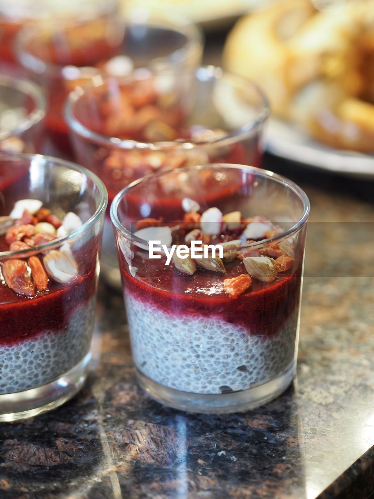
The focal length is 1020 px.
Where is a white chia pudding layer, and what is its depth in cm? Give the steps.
Pixel: (206, 351)
Edges: (131, 339), (291, 363)
Apparent span = √((291 - 131)² + (363 - 339)²) = 162 px
True span ≈ 6.3 cm
Depth = focal length · true span / apparent span = 1020 · 6.3 / 162 = 39.7 cm
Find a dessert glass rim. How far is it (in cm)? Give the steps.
Pixel: (169, 144)
Edges: (66, 120), (268, 111)
Apparent span = √((268 - 66)² + (120 - 111)²) = 202 px
True span ≈ 9.5 cm
Depth = focal length · true span / apparent span = 1020 · 9.5 / 202 = 48.0 cm
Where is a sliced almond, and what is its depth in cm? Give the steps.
Pixel: (261, 268)
Edges: (243, 260), (276, 274)
Apparent span = √((276 - 243)² + (274 - 260)²) = 36 px
True span ≈ 1.4 cm
Depth = focal length · true span / apparent span = 1020 · 1.4 / 36 = 39.7 cm
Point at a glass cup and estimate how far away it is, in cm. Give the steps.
Pixel: (212, 295)
Edges: (208, 165), (216, 411)
Apparent span = √((216 - 208)² + (411 - 165)²) = 246 px
True span ≈ 9.6 cm
Depth = focal length · true span / apparent span = 1020 · 9.6 / 246 = 39.8 cm
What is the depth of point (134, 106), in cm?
55.0
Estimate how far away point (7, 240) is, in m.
0.422
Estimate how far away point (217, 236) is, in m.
0.422
